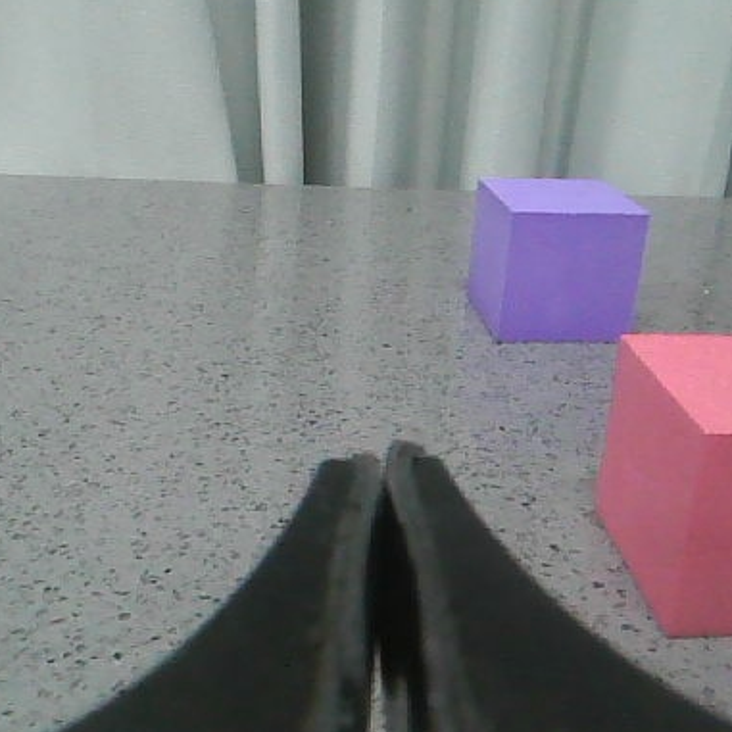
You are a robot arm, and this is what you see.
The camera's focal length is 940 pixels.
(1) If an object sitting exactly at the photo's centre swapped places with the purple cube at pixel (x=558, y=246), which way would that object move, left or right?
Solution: right
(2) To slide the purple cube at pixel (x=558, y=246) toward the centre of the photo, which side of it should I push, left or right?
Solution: right
